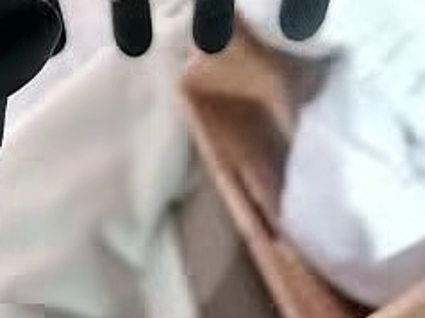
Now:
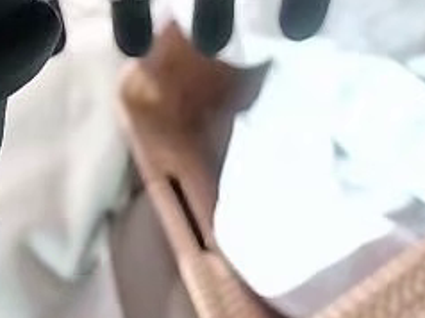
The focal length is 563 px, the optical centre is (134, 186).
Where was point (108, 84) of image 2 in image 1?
[167, 79]
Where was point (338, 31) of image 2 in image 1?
[411, 21]
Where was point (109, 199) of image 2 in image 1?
[175, 189]
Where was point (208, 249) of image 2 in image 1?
[275, 236]
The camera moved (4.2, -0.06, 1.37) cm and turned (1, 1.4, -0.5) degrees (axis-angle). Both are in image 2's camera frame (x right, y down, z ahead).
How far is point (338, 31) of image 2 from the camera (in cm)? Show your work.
Match in image 1: (411, 21)
Lens distortion: small
Corrected for the turn = (411, 21) rotated by (-1, -1.4, 0.5) degrees = (394, 36)
Parallax in x = 394 - 338 = 56 px
Pixels from centre = 394 - 134 = 260 px
Depth = (focal length × move right - pixels from centre × move ahead) / parallax = (563 × 4.2 - 260 × 1.37) / 56 = (2364.6 - 356.2) / 56 = 2008.4 / 56 = 35.9 cm
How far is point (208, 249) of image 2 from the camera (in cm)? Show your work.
Match in image 1: (275, 236)
Lens distortion: small
Corrected for the turn = (275, 236) rotated by (-1, -1.4, 0.5) degrees = (260, 247)
Parallax in x = 260 - 208 = 52 px
Pixels from centre = 260 - 134 = 126 px
Depth = (focal length × move right - pixels from centre × move ahead) / parallax = (563 × 4.2 - 126 × 1.37) / 52 = (2364.6 - 172.62) / 52 = 2191.98 / 52 = 42.2 cm
